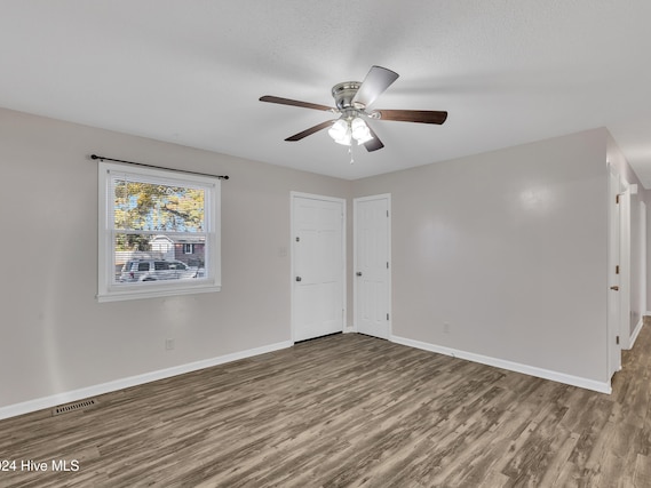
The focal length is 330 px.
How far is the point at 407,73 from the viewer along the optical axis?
212 cm

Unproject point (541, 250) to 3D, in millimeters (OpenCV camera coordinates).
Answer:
(2312, 74, 3360)

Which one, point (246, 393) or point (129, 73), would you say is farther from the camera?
point (246, 393)

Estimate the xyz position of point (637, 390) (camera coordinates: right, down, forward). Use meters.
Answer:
(3.01, 1.41, 2.98)

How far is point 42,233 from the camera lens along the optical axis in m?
2.99

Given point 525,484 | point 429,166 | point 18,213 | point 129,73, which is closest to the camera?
point 525,484

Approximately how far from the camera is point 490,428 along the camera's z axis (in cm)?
247

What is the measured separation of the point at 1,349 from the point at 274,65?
3143 millimetres

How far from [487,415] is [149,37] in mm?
3560

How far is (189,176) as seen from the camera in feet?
12.3

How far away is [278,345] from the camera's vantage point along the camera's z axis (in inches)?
178

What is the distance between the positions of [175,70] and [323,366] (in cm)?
324

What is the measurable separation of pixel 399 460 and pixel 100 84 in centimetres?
332

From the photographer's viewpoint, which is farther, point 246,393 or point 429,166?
point 429,166

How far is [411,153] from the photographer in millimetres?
3925

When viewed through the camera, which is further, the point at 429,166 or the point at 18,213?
the point at 429,166

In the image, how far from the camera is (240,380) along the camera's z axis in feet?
11.5

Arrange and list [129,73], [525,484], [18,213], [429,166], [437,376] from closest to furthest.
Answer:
[525,484]
[129,73]
[18,213]
[437,376]
[429,166]

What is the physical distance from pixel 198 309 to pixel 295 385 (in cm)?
143

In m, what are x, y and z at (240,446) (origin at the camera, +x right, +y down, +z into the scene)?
(-0.60, 1.44, 2.35)

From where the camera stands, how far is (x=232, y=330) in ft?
13.4

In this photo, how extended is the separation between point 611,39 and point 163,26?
2428mm

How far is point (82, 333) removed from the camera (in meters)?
3.13
